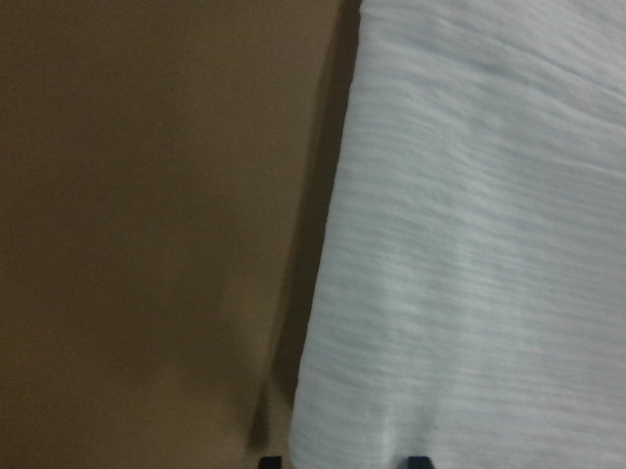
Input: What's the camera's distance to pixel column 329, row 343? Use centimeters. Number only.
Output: 15.0
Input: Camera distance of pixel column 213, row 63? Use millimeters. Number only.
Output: 146
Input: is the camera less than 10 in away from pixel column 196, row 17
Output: yes
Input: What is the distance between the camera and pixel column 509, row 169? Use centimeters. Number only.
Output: 16.6
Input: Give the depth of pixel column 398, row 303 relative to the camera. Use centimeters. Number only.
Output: 15.2
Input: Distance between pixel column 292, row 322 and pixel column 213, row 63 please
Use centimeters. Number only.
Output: 8.8
